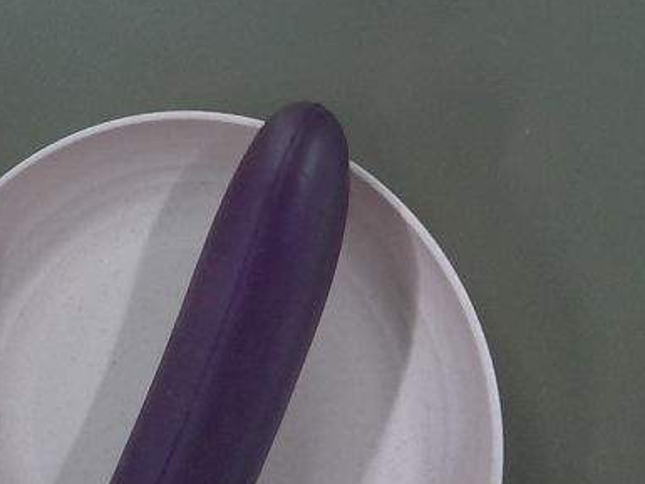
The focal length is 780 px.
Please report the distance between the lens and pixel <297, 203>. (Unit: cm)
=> Looking through the camera, pixel <297, 203> is about 22.3 centimetres away.
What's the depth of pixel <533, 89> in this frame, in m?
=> The distance from the camera to pixel <533, 89> is 0.273 metres.
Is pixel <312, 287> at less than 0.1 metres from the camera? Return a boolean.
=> False
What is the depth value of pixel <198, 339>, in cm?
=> Pixel <198, 339> is at a depth of 22.3 centimetres.
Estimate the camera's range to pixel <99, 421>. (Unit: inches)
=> The camera sees pixel <99, 421> at a depth of 10.7 inches.
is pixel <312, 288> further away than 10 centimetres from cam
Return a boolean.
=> True
